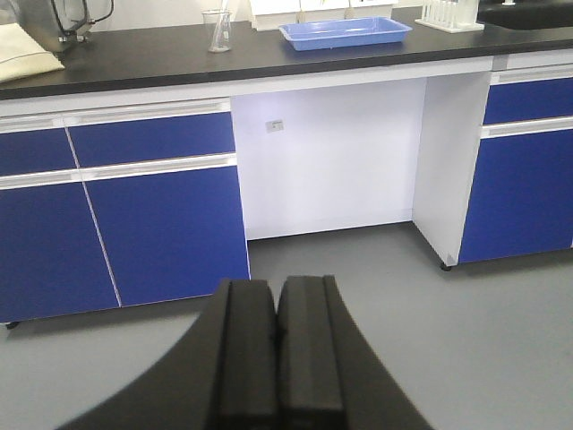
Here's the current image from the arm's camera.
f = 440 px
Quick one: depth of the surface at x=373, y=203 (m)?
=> Roughly 1.67 m
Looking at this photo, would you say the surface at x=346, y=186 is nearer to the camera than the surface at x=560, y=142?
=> No
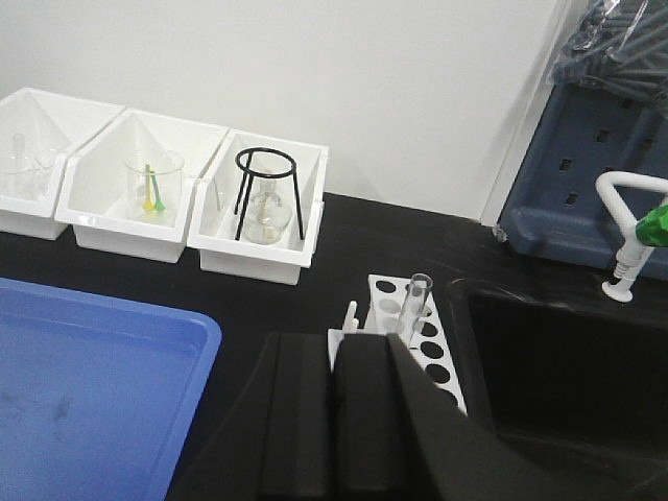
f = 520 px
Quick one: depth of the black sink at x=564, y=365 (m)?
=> Roughly 0.80 m
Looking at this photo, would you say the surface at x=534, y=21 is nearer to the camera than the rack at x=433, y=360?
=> No
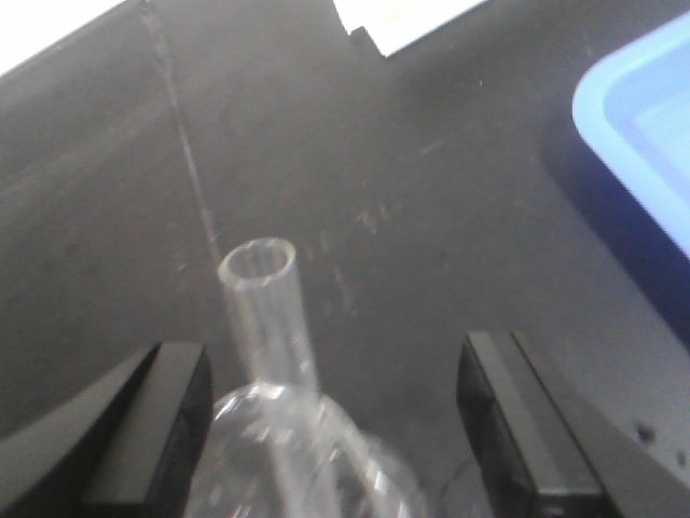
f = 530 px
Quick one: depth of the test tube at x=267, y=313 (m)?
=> Roughly 0.14 m
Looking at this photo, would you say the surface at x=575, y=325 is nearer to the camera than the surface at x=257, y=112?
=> Yes
